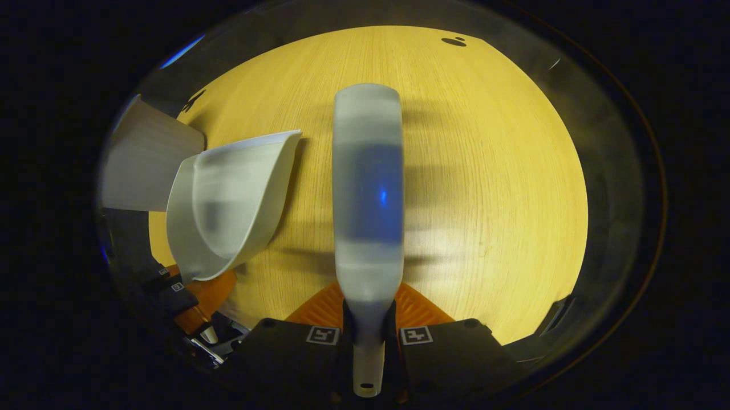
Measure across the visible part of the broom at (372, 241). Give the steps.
Actual span: about 3.4 cm
Endpoints: (334, 241), (402, 241)
Apparent span = 402 - 334 = 68 px
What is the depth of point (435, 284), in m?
0.141
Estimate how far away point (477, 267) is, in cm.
13.6
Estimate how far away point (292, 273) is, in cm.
16.3
